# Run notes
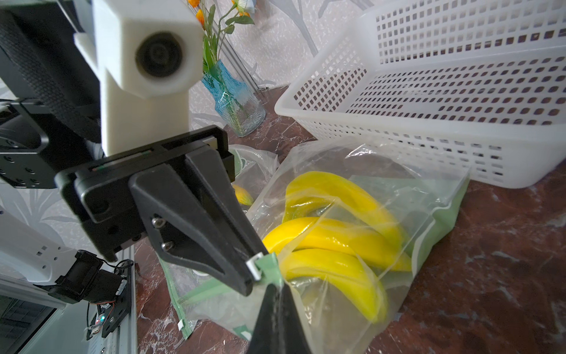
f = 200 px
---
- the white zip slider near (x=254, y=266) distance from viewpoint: 98 millimeters
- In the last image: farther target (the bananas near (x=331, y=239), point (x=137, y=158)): the bananas near (x=331, y=239)
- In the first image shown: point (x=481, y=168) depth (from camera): 176 millimeters
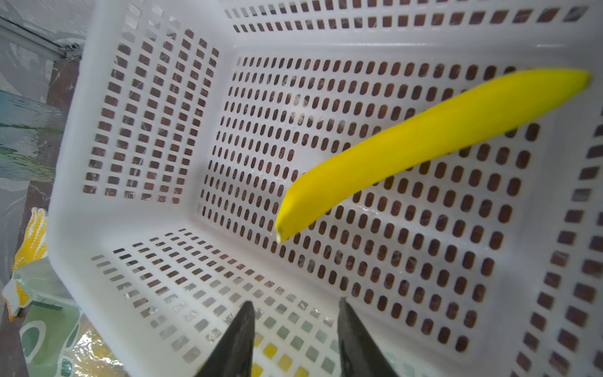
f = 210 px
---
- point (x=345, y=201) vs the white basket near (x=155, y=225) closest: point (x=345, y=201)
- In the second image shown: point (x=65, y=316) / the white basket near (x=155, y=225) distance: 184 millimeters
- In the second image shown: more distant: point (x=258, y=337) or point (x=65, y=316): point (x=65, y=316)
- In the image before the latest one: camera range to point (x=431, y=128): 151 millimeters
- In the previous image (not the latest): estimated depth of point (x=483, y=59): 280 millimeters
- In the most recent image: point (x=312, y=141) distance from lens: 186 millimeters
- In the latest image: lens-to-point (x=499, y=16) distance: 124 millimeters
